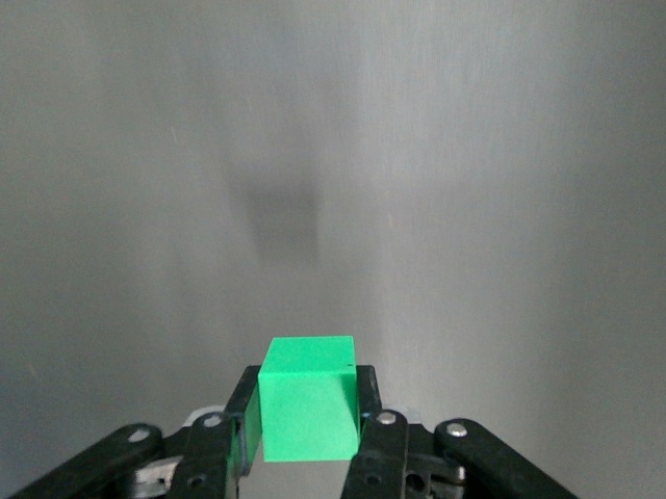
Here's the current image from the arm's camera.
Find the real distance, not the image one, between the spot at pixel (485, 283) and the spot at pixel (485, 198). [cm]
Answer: 5.3
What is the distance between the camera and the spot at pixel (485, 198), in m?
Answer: 0.239
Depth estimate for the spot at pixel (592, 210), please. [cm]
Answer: 24.0
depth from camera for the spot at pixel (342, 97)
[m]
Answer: 0.227
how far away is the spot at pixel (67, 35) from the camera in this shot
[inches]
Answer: 8.8
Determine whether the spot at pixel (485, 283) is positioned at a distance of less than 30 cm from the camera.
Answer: yes
